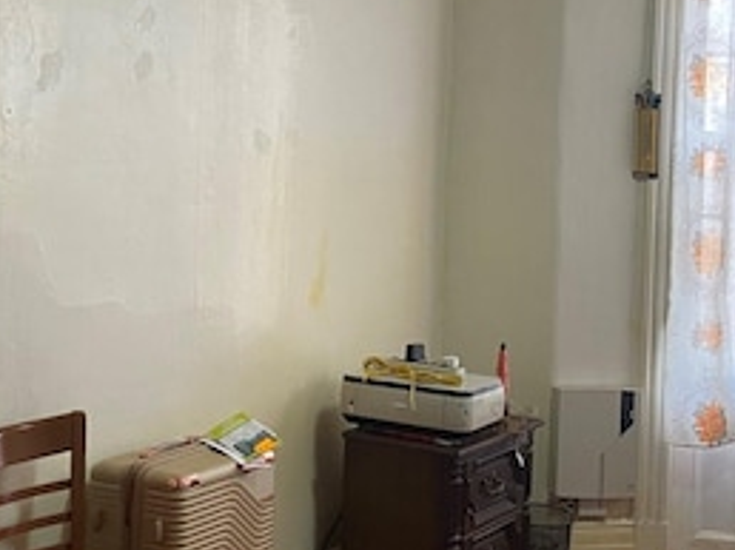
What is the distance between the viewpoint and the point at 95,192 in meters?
3.13

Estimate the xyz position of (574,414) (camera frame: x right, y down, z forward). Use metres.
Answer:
(0.69, 0.46, 4.54)

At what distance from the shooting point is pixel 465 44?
15.3 ft

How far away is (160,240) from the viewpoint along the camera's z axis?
3347mm

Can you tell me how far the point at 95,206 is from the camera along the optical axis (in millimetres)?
3127

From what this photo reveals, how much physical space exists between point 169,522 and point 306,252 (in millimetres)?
1151

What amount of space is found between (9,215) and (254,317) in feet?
3.26

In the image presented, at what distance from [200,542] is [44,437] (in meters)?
0.43

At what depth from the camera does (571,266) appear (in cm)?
457

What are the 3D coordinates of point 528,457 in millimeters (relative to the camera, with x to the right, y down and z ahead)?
(500, 563, 4214)

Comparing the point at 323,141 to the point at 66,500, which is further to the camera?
the point at 323,141

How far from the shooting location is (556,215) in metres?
4.56

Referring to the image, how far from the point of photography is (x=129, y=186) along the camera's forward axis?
3.23 meters

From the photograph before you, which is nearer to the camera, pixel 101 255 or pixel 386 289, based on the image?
pixel 101 255

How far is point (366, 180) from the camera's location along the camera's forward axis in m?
4.24

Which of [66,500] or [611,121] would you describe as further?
[611,121]

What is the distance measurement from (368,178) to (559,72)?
0.80m

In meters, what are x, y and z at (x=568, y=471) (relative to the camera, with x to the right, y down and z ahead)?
(0.67, 0.65, 4.55)

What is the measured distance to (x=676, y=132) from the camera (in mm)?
4490

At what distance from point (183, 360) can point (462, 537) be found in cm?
99

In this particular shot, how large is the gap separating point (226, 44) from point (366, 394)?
1.12 meters
